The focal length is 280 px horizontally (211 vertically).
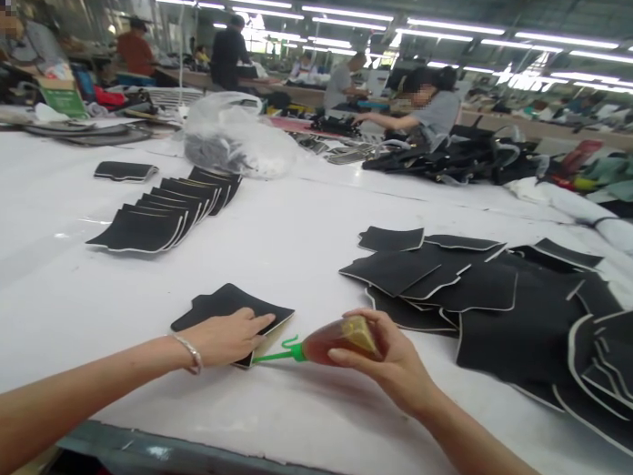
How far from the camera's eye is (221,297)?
1.222 ft

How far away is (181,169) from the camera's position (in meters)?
0.849

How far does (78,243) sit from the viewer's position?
1.449 ft

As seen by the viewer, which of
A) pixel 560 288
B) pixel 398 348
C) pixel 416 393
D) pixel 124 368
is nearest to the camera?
pixel 124 368

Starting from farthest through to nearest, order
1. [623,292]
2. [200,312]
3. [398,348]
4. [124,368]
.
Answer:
1. [623,292]
2. [200,312]
3. [398,348]
4. [124,368]

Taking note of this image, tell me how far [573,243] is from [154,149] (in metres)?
1.294

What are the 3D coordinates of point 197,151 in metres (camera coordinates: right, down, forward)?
(-0.352, -0.330, 0.868)

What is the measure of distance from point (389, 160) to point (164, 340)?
1.097 meters

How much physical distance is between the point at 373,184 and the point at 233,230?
1.989ft

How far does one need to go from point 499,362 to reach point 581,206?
0.949 meters

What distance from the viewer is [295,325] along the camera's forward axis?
0.359 meters

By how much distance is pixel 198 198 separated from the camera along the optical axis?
0.592 metres

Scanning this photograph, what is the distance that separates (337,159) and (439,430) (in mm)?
1196

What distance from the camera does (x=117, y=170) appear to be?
0.709m

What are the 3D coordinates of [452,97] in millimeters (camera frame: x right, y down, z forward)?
(681, -931, 1753)

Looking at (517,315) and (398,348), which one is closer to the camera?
(398,348)

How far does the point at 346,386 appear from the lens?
302 millimetres

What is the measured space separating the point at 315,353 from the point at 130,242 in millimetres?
383

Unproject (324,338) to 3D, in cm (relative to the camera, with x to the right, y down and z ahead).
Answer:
(0.8, 13.5, 26.8)

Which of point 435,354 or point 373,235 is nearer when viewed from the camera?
point 435,354

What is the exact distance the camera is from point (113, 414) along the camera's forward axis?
217mm

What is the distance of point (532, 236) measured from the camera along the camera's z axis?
2.712 ft

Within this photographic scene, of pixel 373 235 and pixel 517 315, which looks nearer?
pixel 517 315
